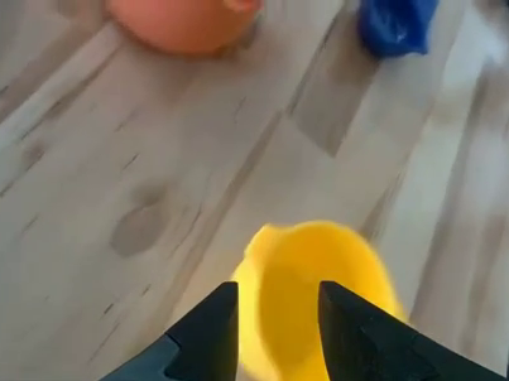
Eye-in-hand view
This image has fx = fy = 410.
> Robot, how far are your fingertips from the yellow cup? A rough figure will do.
~0.06 m
